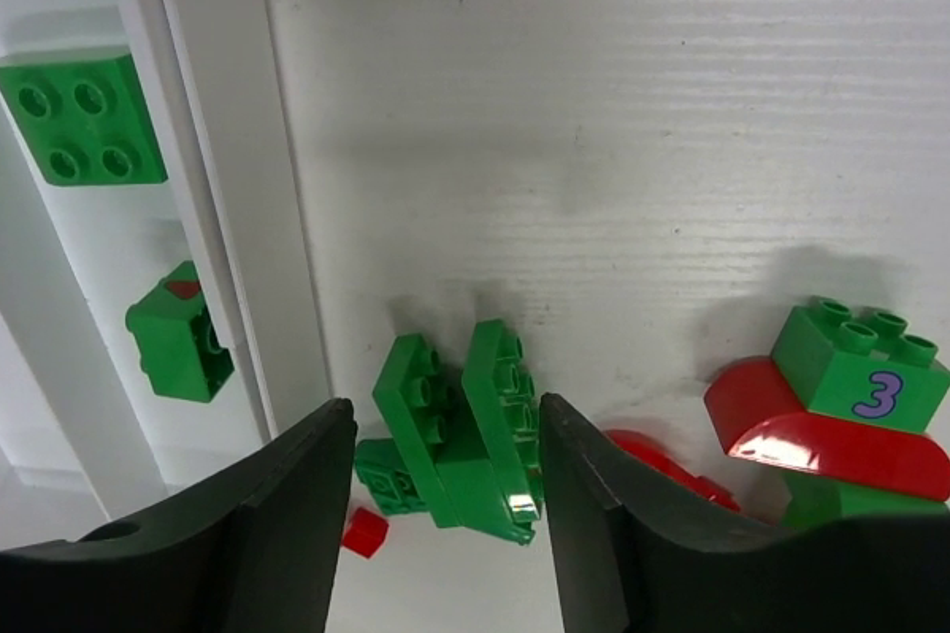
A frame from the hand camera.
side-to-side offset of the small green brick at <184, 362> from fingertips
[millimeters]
left 79

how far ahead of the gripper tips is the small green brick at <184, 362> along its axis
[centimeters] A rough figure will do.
3

